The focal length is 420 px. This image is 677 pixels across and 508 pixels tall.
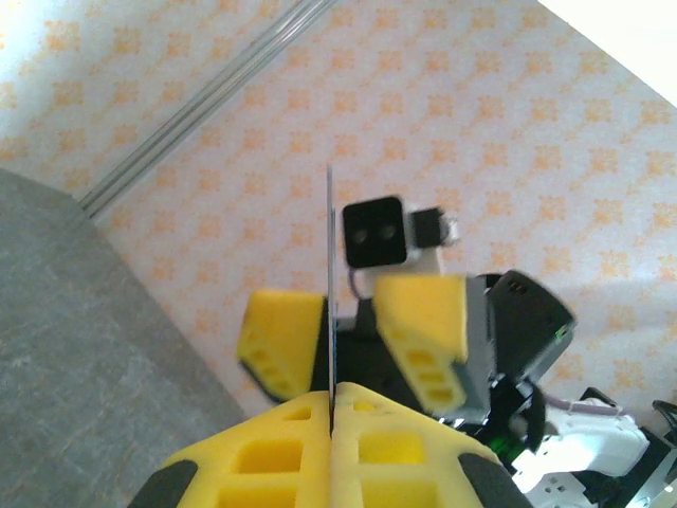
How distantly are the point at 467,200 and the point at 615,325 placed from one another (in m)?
0.332

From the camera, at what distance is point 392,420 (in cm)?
7.4

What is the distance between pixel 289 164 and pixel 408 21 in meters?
0.382

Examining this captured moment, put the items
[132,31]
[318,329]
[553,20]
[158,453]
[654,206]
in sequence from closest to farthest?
[318,329] → [158,453] → [132,31] → [654,206] → [553,20]

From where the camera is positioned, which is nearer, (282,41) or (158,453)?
(158,453)

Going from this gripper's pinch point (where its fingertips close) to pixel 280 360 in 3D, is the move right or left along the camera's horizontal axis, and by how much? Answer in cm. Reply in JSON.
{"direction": "left", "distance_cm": 2.5}

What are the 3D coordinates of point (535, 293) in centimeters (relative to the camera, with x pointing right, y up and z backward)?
(13.2, -2.5, -27.0)

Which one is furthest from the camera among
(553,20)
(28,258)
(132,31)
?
(553,20)

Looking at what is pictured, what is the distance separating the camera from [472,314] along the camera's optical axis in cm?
15.6

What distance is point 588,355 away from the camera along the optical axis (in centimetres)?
71.0

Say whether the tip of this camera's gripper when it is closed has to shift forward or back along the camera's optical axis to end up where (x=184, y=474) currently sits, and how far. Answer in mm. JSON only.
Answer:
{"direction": "back", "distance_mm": 34}

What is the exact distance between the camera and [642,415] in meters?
0.689

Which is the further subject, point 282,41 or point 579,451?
point 282,41

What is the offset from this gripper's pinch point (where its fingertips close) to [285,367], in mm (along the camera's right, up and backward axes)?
(-23, -17, -96)

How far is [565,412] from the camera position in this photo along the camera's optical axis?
370 millimetres

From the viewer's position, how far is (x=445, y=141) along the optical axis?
31.33 inches

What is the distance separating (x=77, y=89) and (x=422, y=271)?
0.671 metres

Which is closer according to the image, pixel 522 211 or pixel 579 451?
pixel 579 451

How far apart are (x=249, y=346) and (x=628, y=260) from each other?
30.59 inches

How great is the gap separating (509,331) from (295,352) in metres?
0.149

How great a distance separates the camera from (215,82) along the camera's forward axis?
83.6cm

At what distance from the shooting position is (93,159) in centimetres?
77.9

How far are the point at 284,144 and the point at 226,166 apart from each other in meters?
0.124

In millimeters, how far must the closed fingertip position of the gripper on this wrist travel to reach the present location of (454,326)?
68

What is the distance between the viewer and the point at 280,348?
0.188 metres

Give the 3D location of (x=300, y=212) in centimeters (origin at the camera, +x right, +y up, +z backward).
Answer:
(-6.3, 8.3, -80.6)

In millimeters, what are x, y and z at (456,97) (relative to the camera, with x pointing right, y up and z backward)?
(240, 306, -806)
